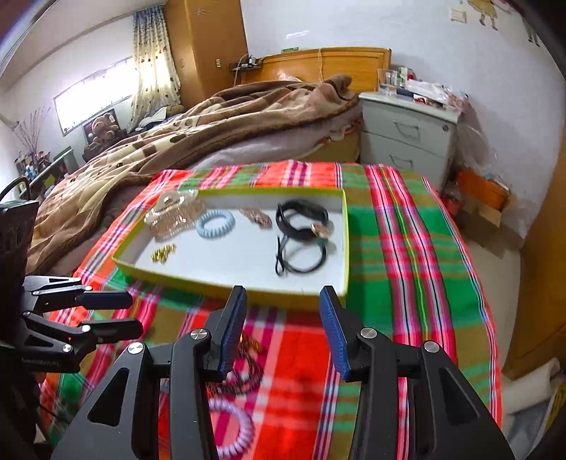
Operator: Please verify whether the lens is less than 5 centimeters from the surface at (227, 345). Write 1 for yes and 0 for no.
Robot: 0
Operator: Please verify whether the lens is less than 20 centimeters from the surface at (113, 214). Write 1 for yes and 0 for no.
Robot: 0
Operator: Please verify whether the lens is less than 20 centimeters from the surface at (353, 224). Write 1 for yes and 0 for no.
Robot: 0
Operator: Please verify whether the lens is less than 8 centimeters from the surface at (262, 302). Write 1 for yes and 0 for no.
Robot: 0
